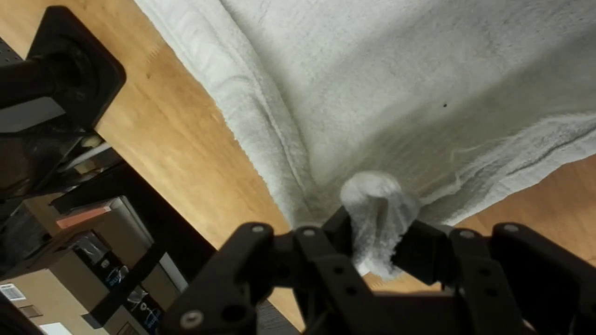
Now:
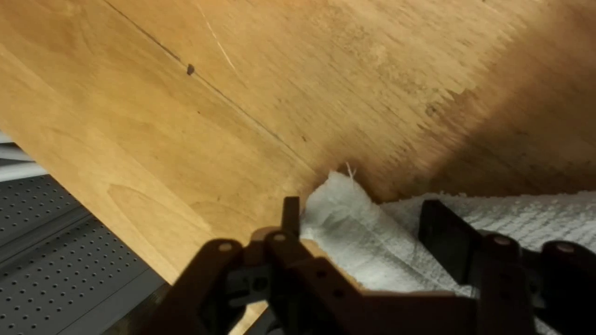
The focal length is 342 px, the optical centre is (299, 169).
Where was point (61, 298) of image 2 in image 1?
out of view
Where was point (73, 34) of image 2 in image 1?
out of view
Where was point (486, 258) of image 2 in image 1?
on the gripper
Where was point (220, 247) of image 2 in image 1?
on the gripper
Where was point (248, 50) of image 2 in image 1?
out of view
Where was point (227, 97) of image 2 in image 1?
out of view
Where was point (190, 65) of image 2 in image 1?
out of view
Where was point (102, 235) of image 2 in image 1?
out of view
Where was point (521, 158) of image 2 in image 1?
out of view
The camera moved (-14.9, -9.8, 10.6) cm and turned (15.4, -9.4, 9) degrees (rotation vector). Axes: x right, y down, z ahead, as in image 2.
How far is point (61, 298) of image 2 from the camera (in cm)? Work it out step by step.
Same point in image 1: out of view, so can't triangulate
Estimated depth ≈ 76.1 cm
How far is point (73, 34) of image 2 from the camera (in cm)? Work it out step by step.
Same point in image 1: out of view, so can't triangulate
Estimated depth ≈ 22.2 cm
